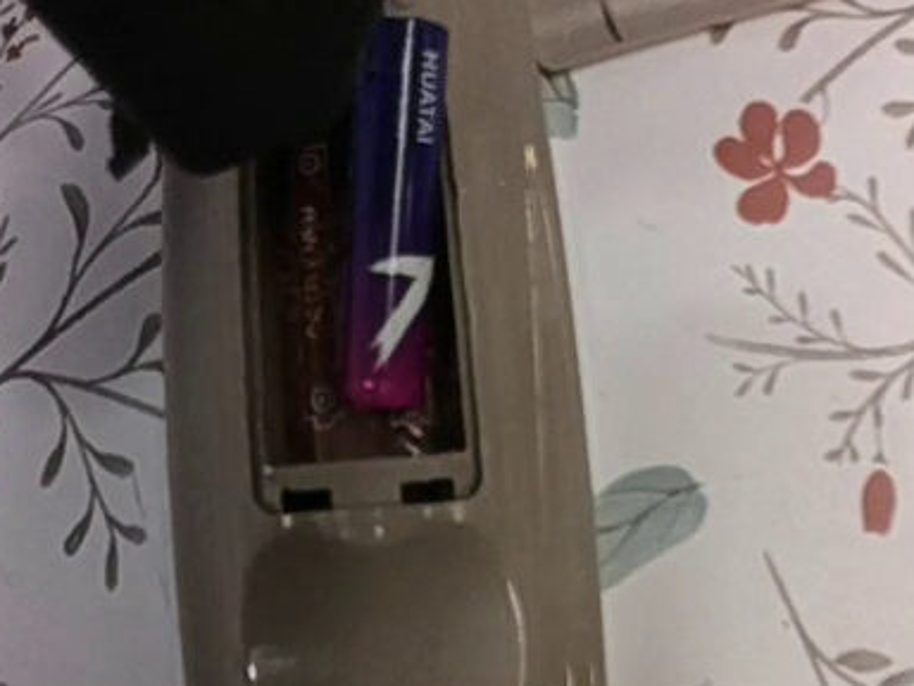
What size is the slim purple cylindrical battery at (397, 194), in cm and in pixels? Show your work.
Physical span ≈ 4.3 cm
Opposite edges: (390, 411), (404, 20)
Apparent span = sqrt((404 - 390)^2 + (411 - 20)^2) = 391 px
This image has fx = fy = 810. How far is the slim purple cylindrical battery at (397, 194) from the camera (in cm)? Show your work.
Distance = focal length * physical span / apparent span = 810 * 4.3 / 391 = 8.9 cm
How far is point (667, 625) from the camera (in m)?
0.10
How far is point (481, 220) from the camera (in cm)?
8.8
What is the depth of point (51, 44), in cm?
12.6
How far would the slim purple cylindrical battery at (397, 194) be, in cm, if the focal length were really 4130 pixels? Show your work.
Distance = focal length * physical span / apparent span = 4130 * 4.3 / 391 = 45.4 cm
